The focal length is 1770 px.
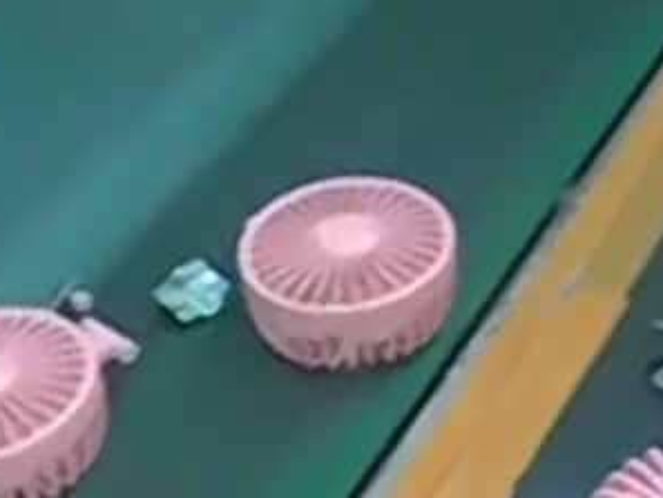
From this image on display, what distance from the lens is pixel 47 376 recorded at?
2.318 ft

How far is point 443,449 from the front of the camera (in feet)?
2.244

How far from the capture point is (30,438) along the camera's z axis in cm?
67.8

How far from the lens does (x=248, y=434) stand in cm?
71.4

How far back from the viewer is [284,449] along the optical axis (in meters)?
0.710

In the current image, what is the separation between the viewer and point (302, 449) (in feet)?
2.332

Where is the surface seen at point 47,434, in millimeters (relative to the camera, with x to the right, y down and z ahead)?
(-107, 70, 680)

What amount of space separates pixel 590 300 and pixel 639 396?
73 millimetres

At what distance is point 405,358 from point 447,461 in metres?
0.061

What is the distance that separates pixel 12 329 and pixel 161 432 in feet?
0.243

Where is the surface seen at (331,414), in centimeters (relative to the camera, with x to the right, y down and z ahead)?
(0.0, 6.7, 72.1)

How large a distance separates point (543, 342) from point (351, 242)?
0.092 meters

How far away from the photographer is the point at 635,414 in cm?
68.4

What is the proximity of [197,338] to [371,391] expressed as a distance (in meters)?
0.079

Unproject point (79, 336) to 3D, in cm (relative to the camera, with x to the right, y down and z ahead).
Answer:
(-10.2, 3.5, 73.0)

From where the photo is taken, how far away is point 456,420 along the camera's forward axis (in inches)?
27.24

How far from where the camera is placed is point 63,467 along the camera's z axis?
687 millimetres
